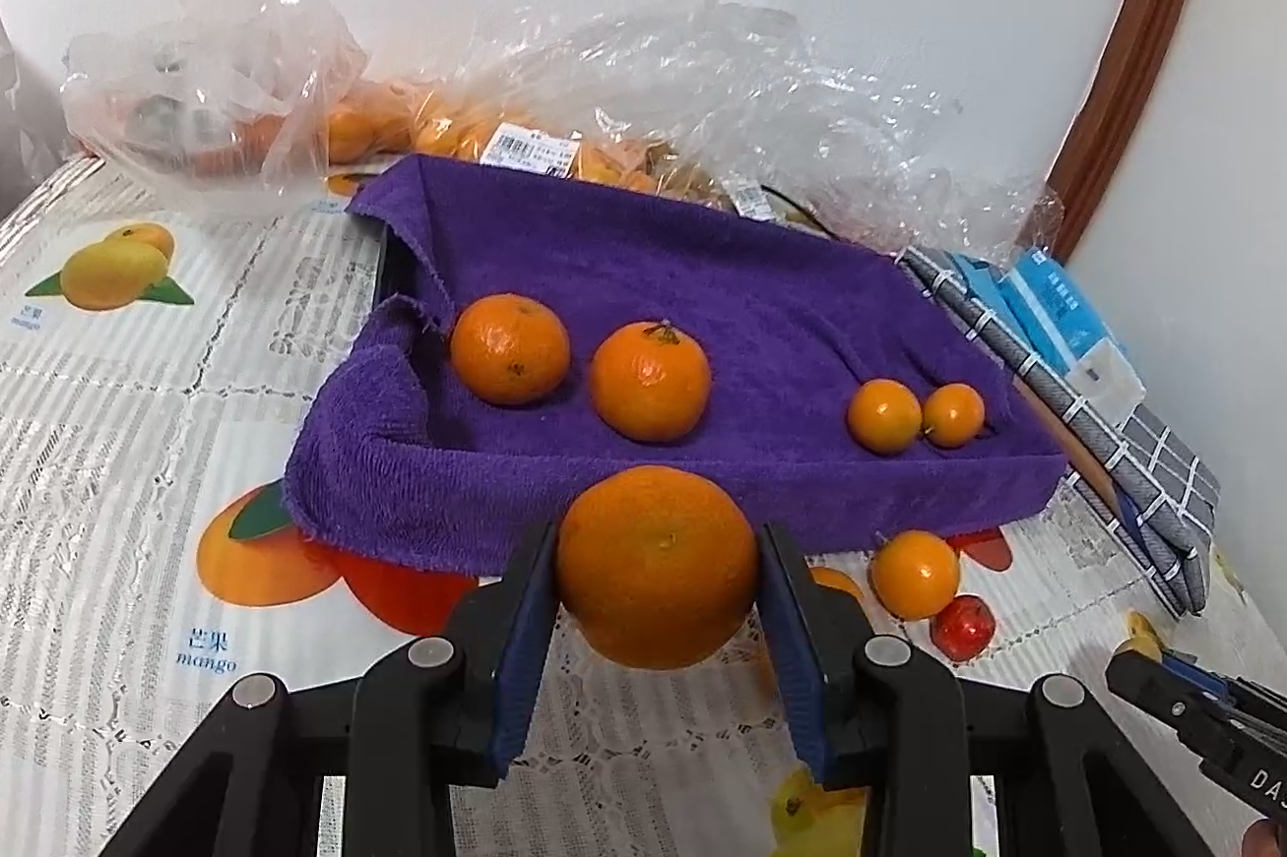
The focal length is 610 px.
(1) To reach the purple towel at x=407, y=470, which way would the large orange at x=658, y=563 need to slide across the image, right or left?
Solution: Left
(2) Is the small orange fruit at x=510, y=341 too wide for the jaws at an opening of 3 in? Answer yes or no.
Solution: No
(3) In terms of distance from the camera, is the small orange fruit at x=510, y=341 closer or farther than the purple towel at x=407, y=470?
Solution: Farther
(4) So if the small orange fruit at x=510, y=341 were to go to where the large orange at x=658, y=563 is, what's that move in the camera's left/right, up/down and forward/back? Answer in inches.
Solution: Right by 1.9 in, then down by 1.8 in, then back by 3.6 in
(5) Against the purple towel at x=407, y=470, is the small orange fruit at x=510, y=341 down or up in the picture?
Solution: Up
